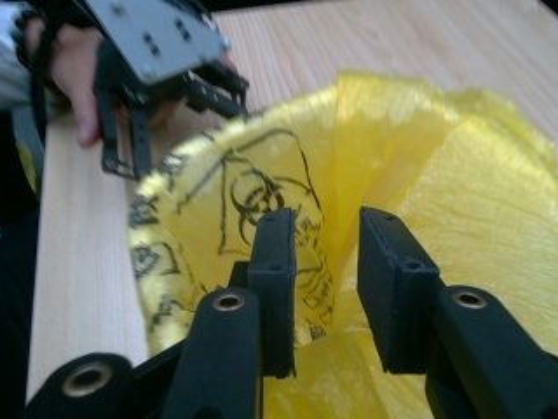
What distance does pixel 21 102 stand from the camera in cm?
34.6

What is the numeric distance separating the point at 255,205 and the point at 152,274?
0.162ft

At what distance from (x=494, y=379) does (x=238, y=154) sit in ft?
0.357

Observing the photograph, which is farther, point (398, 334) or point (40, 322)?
point (40, 322)

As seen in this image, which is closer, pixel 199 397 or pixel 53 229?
pixel 199 397

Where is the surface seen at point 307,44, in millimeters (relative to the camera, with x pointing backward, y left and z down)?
(-419, -33, -183)

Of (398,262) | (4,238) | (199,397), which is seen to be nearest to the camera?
(199,397)

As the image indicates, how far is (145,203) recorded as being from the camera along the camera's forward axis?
0.408ft

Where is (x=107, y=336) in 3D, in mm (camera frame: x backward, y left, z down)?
(-250, 111, 82)

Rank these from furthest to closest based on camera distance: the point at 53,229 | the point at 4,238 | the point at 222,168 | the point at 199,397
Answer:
1. the point at 4,238
2. the point at 53,229
3. the point at 222,168
4. the point at 199,397

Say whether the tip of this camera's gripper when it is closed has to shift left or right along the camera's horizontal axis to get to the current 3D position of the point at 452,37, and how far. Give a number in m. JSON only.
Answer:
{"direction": "right", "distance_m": 0.189}

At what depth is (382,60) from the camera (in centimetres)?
40.5

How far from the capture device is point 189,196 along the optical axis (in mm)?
133

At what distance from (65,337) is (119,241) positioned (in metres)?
0.073

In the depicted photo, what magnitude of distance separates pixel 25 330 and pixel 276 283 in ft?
1.055

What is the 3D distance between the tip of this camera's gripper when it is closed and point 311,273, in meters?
0.061

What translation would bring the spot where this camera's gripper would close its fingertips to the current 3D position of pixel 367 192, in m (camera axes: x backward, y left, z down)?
(-0.051, -0.025, -0.014)

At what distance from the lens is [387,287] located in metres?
0.076

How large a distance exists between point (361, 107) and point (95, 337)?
22.0 centimetres

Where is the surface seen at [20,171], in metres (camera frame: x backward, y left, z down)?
(-0.464, 0.309, -0.045)

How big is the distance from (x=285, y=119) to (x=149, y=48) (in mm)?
118

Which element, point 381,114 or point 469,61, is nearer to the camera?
point 381,114

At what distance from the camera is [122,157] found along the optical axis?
283 mm

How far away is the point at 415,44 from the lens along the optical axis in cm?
42.2

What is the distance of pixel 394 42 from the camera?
16.62 inches

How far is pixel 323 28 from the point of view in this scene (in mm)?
435

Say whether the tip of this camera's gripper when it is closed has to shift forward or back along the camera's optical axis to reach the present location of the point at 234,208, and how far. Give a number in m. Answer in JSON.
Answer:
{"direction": "forward", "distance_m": 0.032}
